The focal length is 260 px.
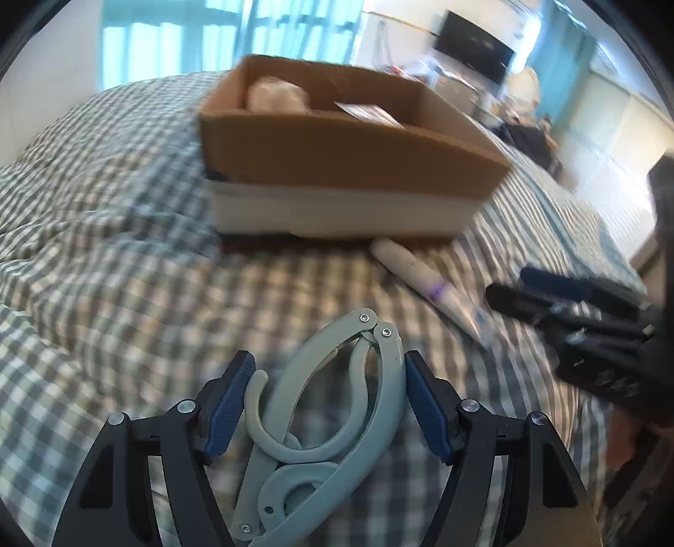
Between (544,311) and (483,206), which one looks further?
(483,206)

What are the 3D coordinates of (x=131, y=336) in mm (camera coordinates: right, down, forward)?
(-113, 28, 117)

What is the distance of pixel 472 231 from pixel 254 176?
22.8 centimetres

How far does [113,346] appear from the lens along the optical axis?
11.0cm

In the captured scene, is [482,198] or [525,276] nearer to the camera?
[525,276]

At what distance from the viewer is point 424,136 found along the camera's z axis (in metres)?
0.119

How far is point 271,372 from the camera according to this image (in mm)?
123

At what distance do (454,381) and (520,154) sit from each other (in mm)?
782

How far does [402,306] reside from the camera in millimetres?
171

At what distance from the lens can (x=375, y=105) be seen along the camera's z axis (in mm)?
251

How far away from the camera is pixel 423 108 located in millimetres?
237

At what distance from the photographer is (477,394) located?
0.448ft

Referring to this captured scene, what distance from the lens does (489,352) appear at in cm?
15.7

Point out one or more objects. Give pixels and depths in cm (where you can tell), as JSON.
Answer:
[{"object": "cardboard box", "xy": [337, 147], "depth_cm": 12.1}, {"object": "pale green folding hanger", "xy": [337, 404]}]

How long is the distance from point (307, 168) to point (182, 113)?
276 mm

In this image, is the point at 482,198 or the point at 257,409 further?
the point at 482,198

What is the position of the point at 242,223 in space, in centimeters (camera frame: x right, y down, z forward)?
(-5.4, -4.2, 15.8)

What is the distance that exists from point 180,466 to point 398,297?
0.162 metres
